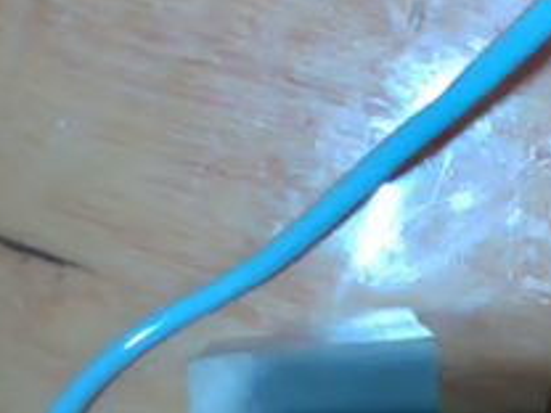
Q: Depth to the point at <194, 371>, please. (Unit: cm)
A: The point at <194, 371> sits about 23.3 cm away.
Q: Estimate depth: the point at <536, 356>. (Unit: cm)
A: Roughly 27.6 cm.
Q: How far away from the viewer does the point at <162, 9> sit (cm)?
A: About 28.6 cm from the camera.
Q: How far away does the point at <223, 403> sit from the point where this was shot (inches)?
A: Looks like 9.1 in.
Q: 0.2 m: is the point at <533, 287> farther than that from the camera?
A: yes
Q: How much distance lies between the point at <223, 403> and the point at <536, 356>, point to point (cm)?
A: About 8.4 cm apart.
